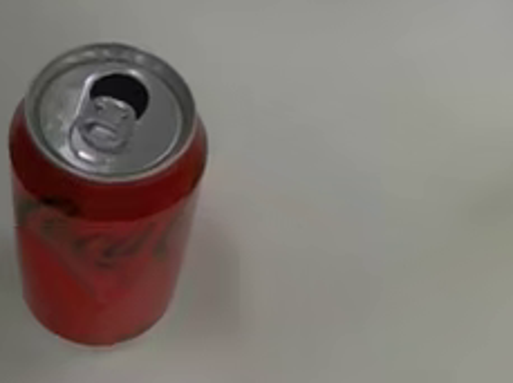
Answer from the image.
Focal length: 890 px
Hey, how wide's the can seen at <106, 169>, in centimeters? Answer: about 5.8 cm
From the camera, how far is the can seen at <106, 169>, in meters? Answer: about 0.269 m
